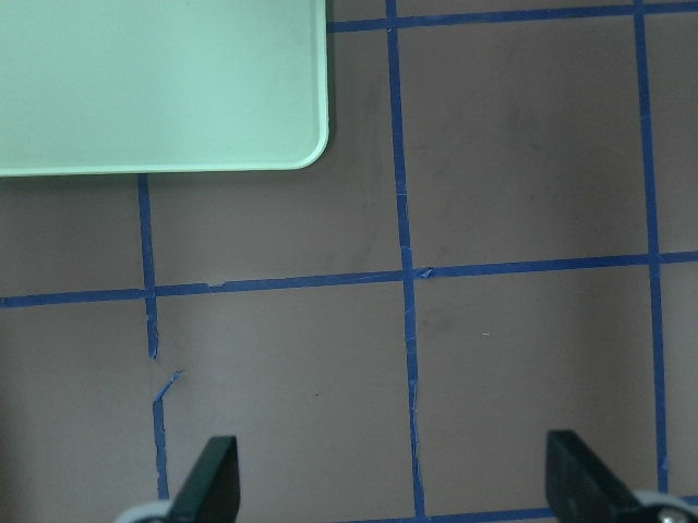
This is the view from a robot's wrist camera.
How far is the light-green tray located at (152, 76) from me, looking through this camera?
Roughly 472 millimetres
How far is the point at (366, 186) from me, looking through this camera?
Roughly 481 millimetres
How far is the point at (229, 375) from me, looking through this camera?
Roughly 482 millimetres
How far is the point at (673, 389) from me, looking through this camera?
Roughly 491 millimetres
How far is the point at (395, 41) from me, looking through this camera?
Roughly 479 millimetres
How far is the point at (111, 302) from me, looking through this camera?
Roughly 478 millimetres
